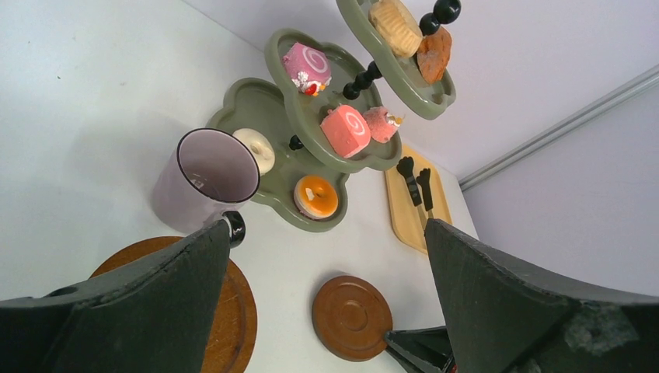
How far do I need to slide sideways to line up with the brown disc at (350, 314)?
[A] left by 2.8 cm
[B] right by 2.8 cm
-> [B]
Distance from the jaw tips to the brown disc at (350, 314) along the approach axis?
[A] 10.2 cm
[B] 6.7 cm
[C] 4.5 cm
[D] 3.0 cm
-> [B]
